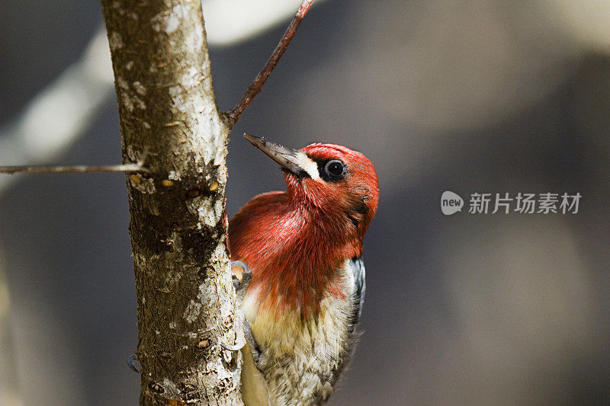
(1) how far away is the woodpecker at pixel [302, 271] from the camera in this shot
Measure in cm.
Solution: 23.1 centimeters
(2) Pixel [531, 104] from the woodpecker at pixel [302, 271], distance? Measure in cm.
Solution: 14.4 centimeters
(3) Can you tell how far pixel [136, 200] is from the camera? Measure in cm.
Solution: 17.6 centimeters
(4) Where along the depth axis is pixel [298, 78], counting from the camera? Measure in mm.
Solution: 287 millimeters
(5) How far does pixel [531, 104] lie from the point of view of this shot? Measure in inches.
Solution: 11.7 inches
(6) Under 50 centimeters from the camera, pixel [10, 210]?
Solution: yes
